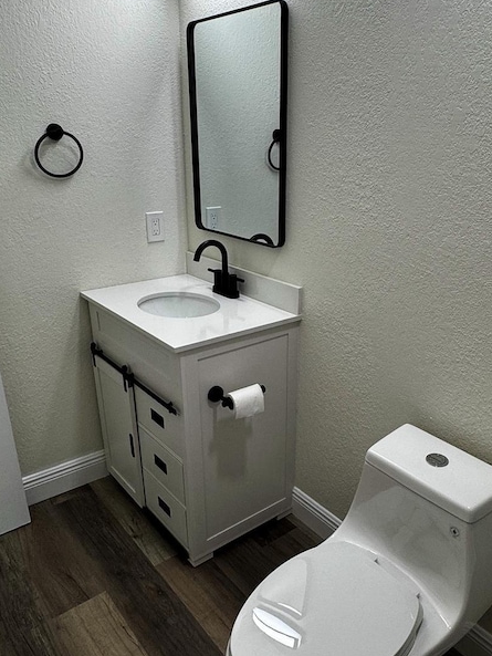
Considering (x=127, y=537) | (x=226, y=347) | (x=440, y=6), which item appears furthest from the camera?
(x=127, y=537)

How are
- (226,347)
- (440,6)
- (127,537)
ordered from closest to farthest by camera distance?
(440,6) < (226,347) < (127,537)

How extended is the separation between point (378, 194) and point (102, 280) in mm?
1175

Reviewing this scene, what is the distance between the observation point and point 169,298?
210cm

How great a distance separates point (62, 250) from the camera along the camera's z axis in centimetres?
199

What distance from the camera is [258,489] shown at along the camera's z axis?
1.90 m

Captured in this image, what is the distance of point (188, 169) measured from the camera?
2.17 m

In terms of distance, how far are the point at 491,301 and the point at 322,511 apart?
1057 mm

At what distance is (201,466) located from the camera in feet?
5.57

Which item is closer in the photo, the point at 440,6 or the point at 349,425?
the point at 440,6

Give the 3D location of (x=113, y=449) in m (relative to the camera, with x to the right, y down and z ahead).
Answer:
(-0.56, 0.52, 2.20)

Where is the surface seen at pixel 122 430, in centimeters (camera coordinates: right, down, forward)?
(-49, 41, 206)

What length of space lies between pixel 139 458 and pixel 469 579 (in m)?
1.25

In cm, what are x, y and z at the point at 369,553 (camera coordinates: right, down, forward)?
(33, 59, 132)

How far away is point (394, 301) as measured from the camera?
1458 millimetres

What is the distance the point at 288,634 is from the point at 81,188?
1.63 m

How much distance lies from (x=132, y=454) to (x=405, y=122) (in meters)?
1.50

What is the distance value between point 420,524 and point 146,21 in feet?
6.30

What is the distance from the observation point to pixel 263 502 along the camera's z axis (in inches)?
76.5

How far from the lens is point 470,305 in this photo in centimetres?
126

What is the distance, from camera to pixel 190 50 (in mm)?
1980

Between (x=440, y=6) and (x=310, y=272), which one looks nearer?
(x=440, y=6)

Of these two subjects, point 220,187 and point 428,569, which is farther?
point 220,187
